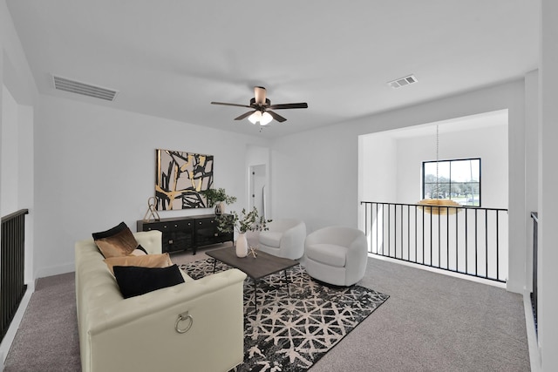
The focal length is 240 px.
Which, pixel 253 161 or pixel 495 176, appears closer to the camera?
pixel 495 176

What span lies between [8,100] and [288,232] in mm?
4157

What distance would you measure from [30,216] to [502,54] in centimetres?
584

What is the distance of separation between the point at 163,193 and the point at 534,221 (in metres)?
5.41

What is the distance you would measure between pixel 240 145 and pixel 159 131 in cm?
186

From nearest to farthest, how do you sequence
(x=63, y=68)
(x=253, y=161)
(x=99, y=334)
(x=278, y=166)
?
(x=99, y=334)
(x=63, y=68)
(x=278, y=166)
(x=253, y=161)

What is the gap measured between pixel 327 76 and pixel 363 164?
8.47 feet

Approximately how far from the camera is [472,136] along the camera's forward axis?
5824 mm

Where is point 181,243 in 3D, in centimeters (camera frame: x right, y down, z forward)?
(-182, 108, 450)

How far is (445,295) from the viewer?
2.93m

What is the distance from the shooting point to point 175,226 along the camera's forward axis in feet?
14.6

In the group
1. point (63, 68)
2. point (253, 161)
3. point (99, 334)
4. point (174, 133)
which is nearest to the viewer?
point (99, 334)

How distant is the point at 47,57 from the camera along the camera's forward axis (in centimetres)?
248

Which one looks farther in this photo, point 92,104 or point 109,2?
point 92,104

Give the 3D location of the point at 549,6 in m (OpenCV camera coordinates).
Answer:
(1.25, -0.83, 1.11)

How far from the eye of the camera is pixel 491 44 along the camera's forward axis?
2.26 metres

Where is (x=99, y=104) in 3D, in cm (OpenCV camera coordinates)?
(-289, -132, 388)

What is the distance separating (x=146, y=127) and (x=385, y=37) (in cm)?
412

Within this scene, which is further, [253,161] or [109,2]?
[253,161]

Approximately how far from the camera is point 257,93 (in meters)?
3.06

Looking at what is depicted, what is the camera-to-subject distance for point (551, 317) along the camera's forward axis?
1120 mm

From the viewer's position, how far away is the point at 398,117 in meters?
4.12

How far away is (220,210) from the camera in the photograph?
511 cm
